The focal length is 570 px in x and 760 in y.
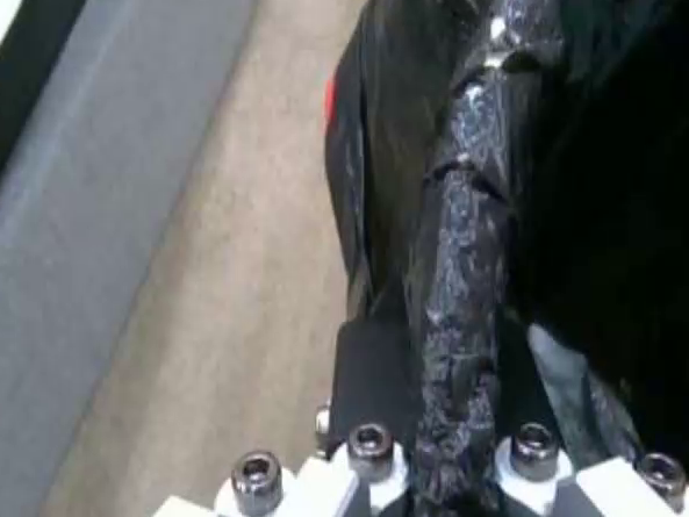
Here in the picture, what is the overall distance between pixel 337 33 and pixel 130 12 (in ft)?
0.89

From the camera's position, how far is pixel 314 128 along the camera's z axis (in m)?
0.65

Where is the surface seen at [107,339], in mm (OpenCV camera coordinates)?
(-226, 59, 548)

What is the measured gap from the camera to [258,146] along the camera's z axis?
65.2 cm

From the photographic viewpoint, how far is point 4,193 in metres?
0.41

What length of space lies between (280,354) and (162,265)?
159mm

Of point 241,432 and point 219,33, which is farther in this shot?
point 219,33

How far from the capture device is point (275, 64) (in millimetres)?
704

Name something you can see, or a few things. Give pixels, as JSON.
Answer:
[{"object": "bunched black liner", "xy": [459, 259]}]

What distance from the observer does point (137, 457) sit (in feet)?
1.69

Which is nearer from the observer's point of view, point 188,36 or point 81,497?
point 81,497

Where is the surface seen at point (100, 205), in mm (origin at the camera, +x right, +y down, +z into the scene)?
(-211, -34, 504)

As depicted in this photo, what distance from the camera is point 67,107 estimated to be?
0.46 metres

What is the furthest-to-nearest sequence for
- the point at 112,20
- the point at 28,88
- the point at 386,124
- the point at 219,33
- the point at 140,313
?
the point at 219,33
the point at 140,313
the point at 112,20
the point at 28,88
the point at 386,124

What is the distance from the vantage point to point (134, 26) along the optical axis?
51.8 centimetres

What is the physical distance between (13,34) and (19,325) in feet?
0.52

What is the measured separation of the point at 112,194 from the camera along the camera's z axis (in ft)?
1.70

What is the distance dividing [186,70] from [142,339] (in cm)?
21.4
